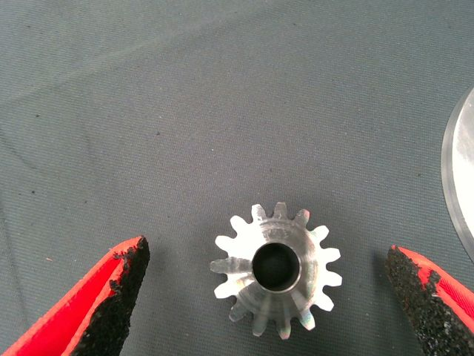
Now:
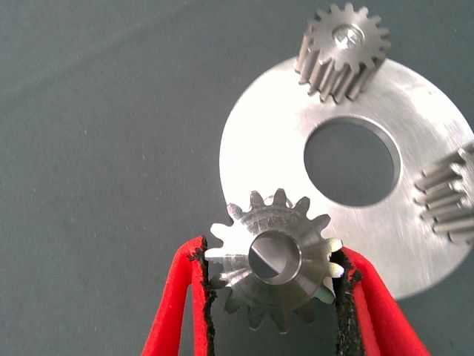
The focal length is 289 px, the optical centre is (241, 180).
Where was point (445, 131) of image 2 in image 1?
out of view
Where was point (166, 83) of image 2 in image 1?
[370, 50]
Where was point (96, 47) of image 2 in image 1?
out of view
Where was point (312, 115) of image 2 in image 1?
out of view
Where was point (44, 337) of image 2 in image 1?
[223, 329]
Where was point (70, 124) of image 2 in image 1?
[256, 79]
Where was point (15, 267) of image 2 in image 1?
[190, 238]
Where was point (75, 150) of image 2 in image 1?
[262, 112]
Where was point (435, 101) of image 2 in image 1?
out of view
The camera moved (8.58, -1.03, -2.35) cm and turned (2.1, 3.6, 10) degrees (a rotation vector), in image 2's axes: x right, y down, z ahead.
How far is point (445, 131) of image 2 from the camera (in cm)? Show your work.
In image 1: out of view, so can't triangulate
Depth ≈ 15.4 cm
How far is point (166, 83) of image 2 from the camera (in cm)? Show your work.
In image 1: (370, 50)
Lens distortion: small
Without the rotation = (370, 50) rotated by (-2.1, -3.6, -10) degrees = (325, 47)
Disparity in x = 325 − 166 = 159 px
Pixels from centre = 325 − 241 = 84 px
Depth = (focal length × move right − pixels from centre × move ahead) / disparity = (289 × 8.58 − 84 × (-2.35)) / 159 = (2479.62 − (-197.4)) / 159 = 2677.02 / 159 = 16.8 cm
